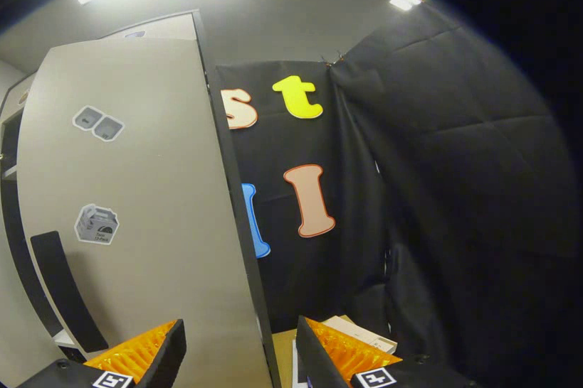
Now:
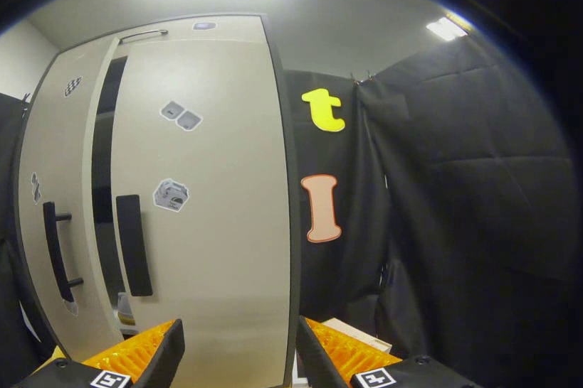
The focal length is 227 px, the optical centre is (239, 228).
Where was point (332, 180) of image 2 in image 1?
[317, 169]
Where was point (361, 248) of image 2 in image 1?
[359, 236]
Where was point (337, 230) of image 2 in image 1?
[331, 221]
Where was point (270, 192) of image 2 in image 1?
[209, 197]
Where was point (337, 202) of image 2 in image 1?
[325, 192]
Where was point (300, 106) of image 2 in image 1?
[272, 97]
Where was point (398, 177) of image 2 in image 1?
[387, 157]
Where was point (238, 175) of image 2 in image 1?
[169, 184]
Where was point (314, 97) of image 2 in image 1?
[285, 86]
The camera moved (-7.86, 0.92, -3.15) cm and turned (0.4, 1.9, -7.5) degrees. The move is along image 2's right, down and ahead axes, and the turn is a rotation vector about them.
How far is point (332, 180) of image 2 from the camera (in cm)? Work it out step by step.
Match in image 1: (317, 169)
Lens distortion: too large to triangulate
Estimated depth ~ 89.0 cm
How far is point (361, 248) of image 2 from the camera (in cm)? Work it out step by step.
Match in image 1: (359, 236)
Lens distortion: too large to triangulate
Estimated depth ~ 91.7 cm
